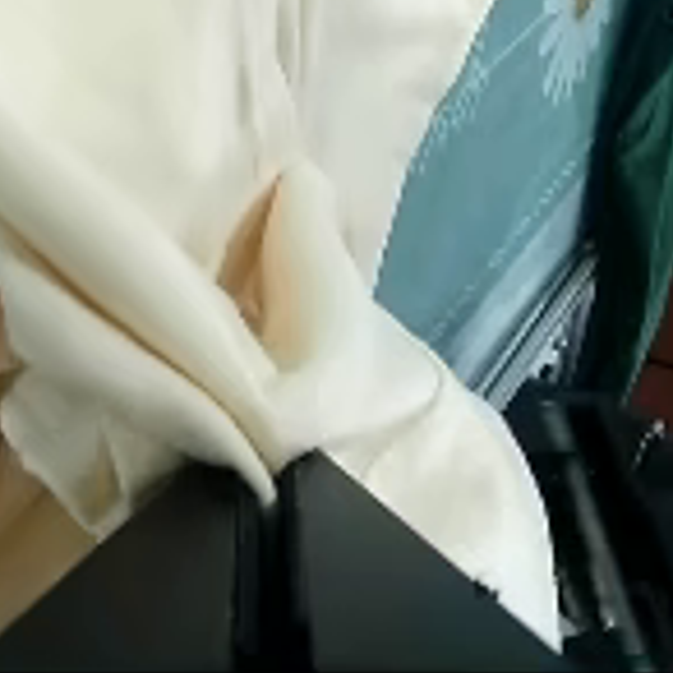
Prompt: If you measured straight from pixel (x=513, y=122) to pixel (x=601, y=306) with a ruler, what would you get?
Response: They're about 10.0 inches apart.

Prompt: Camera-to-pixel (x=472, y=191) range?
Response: Looks like 18.9 inches.

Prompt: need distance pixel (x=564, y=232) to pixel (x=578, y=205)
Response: approx 0.9 inches

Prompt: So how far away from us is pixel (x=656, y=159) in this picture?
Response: About 26.1 inches.

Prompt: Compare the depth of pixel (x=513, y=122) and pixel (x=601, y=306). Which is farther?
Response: The more distant is pixel (x=601, y=306).

